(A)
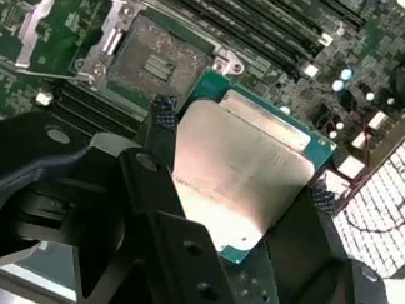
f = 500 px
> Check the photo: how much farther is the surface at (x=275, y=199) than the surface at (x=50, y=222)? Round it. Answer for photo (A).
5 centimetres
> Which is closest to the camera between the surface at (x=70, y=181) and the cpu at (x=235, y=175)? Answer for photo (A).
the surface at (x=70, y=181)
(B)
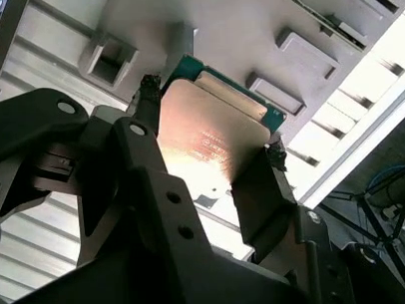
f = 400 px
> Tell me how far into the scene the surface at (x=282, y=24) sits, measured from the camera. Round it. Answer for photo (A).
34 centimetres
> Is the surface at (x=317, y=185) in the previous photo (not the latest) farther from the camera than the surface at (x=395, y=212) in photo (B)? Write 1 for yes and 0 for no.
0
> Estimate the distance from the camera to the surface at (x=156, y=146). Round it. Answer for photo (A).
12 centimetres
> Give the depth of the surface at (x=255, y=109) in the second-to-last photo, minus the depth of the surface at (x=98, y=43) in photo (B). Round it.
-18 centimetres
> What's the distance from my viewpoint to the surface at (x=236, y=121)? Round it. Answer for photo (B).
14 centimetres
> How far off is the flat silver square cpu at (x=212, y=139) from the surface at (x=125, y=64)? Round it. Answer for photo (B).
20 centimetres
